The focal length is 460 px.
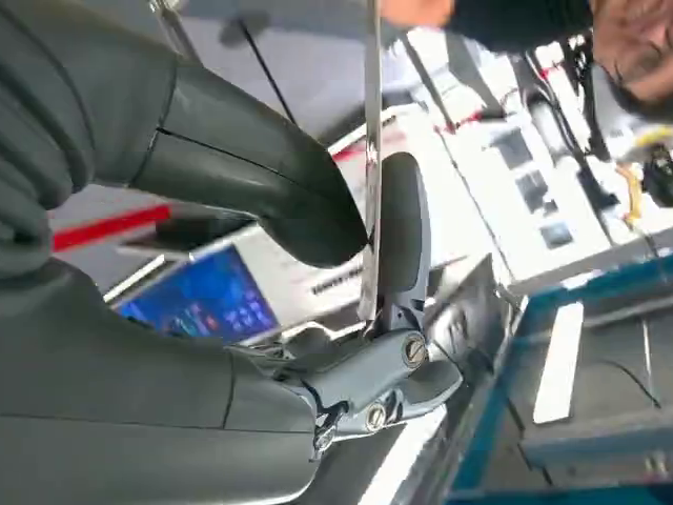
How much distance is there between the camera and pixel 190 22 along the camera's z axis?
2.133 meters

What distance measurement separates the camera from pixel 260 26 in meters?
2.430

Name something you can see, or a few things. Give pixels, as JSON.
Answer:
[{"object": "thin card", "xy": [372, 157]}]

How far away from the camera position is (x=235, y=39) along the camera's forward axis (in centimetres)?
245.0

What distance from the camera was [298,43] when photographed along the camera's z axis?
2781mm

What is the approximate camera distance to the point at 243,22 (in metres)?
2.315

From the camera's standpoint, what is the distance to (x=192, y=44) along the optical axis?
7.640ft

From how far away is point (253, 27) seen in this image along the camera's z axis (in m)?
2.403
